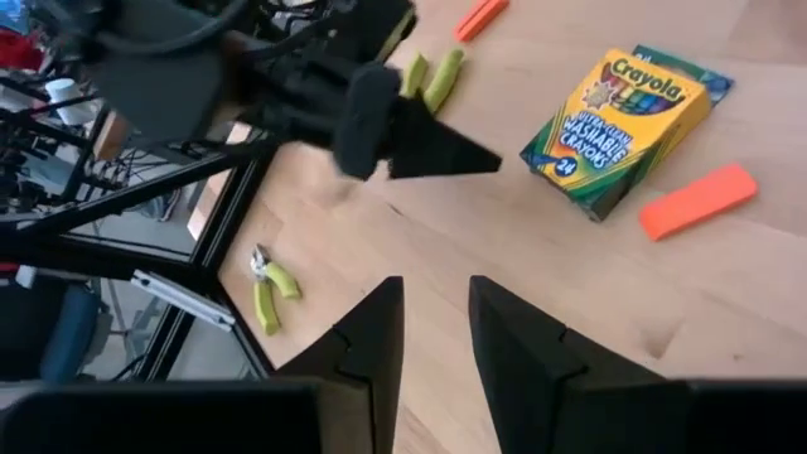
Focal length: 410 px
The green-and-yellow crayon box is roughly 7.6cm across.
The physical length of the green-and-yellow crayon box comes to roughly 11.8cm.
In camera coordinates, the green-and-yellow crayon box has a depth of 26.3cm.
